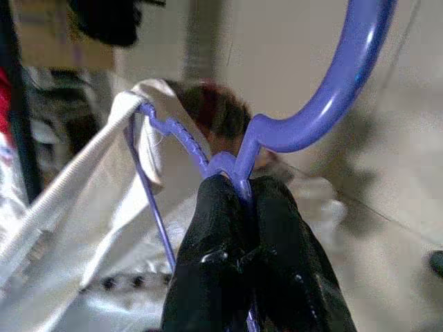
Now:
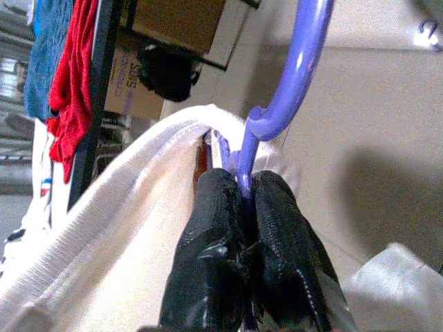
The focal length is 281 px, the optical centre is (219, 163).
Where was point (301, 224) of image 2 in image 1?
on the gripper
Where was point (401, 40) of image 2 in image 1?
out of view
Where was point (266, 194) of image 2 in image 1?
on the gripper
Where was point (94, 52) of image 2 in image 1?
out of view
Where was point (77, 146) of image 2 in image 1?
[10, 117]
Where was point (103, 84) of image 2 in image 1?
[11, 56]
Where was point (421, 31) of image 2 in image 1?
out of view
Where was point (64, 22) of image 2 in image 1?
out of view
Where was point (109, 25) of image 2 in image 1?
out of view
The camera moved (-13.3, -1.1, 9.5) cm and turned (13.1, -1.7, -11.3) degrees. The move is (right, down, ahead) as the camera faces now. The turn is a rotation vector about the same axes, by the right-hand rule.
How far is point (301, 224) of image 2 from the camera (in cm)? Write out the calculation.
In image 1: it moves with the camera, so can't triangulate
Estimated depth ≈ 6.7 cm
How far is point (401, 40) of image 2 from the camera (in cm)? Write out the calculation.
In image 1: out of view, so can't triangulate
Estimated depth ≈ 70.6 cm
